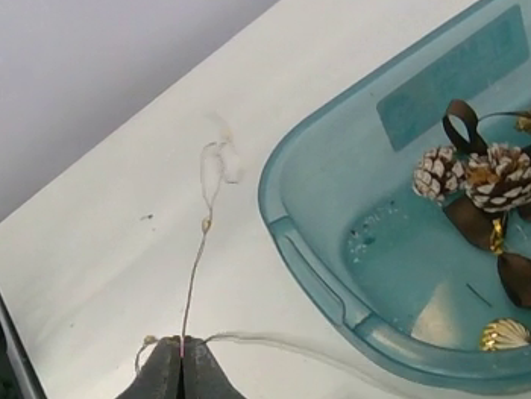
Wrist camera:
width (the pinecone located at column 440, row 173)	35mm.
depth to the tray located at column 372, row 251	443mm.
